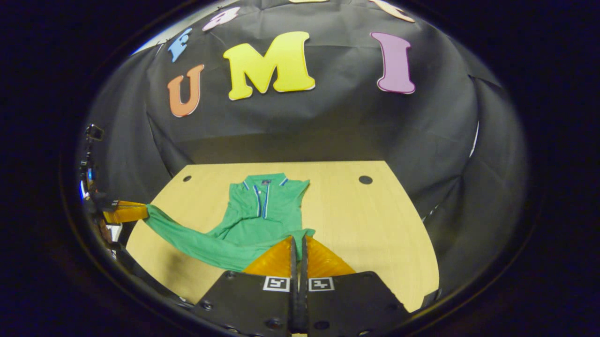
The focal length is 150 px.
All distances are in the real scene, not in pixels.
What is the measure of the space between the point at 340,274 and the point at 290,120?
1.775 feet

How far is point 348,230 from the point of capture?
355mm

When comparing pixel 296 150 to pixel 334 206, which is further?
pixel 296 150

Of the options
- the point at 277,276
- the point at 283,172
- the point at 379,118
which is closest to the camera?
the point at 277,276

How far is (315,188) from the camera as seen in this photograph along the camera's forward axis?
1.671 feet

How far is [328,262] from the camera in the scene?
0.09 metres

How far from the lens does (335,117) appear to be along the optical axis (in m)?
0.49

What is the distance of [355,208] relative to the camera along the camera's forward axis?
1.358 feet

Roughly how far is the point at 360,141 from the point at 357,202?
0.924 feet

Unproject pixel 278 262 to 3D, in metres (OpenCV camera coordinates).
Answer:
(-0.016, 0.075, 0.091)

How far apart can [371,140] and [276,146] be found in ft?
1.29

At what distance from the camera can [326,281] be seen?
0.200ft

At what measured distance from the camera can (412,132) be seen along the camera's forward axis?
1.529 feet

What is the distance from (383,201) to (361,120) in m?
0.33

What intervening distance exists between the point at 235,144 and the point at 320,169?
39.8cm

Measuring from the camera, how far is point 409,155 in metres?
0.53

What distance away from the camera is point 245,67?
404 mm

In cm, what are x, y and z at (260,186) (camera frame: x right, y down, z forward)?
(-14.8, 5.8, 53.9)

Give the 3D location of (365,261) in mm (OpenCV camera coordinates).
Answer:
(150, 236, 267)

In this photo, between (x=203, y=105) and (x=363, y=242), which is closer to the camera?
(x=363, y=242)

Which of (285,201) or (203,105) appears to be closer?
(285,201)

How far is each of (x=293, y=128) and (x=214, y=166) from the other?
18.72 inches

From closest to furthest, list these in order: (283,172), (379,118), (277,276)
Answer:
(277,276)
(379,118)
(283,172)
